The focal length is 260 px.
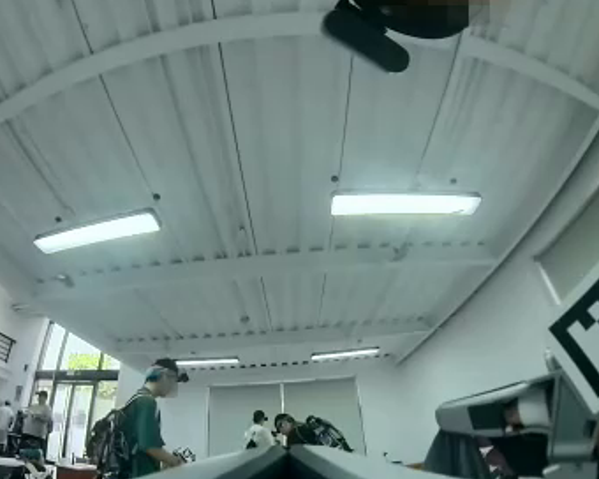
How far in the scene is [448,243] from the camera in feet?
8.741

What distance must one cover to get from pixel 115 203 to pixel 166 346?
2.727 m

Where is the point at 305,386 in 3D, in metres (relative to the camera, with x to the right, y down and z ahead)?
(0.142, 2.599, 4.229)

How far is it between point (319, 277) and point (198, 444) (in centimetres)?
362.8

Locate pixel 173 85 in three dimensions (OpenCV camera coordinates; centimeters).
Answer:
(-69.3, -92.5, 141.9)

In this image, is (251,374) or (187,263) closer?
(187,263)

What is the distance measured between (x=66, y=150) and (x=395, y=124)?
2.222 m

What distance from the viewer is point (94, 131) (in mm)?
1477

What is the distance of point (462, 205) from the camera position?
1.852 m

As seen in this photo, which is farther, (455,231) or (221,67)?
(455,231)

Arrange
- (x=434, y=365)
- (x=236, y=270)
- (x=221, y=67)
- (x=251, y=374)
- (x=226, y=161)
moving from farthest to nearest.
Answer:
(x=251, y=374) > (x=434, y=365) > (x=236, y=270) > (x=226, y=161) > (x=221, y=67)

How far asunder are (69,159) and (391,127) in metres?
2.214

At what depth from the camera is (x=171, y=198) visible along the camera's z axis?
1.969 m

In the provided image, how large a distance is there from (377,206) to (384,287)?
165.0 centimetres

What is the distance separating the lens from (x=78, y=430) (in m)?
3.182

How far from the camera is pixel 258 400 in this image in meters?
3.958

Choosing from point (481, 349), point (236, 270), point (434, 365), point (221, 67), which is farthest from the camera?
point (434, 365)

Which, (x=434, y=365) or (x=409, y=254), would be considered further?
(x=434, y=365)

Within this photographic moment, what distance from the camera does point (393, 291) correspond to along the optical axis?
3257 mm

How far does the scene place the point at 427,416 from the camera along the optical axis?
3.630 metres

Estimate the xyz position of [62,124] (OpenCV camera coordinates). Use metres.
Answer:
(-1.488, -0.855, 1.378)

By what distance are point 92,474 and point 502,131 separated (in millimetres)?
5470

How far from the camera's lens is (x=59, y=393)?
3459 mm
